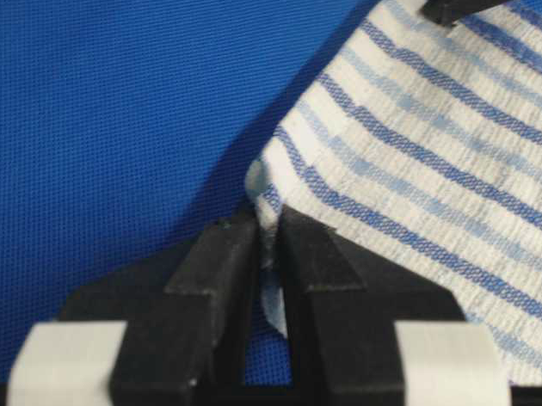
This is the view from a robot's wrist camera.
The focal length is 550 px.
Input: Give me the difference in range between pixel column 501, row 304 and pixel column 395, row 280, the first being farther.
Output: 63 mm
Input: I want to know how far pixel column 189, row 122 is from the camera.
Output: 176 mm
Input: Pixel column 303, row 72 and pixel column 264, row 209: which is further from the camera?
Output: pixel column 303, row 72
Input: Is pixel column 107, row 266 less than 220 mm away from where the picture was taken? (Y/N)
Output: Y
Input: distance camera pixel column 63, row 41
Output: 181 mm
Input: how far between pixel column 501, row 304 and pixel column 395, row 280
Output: 79 mm
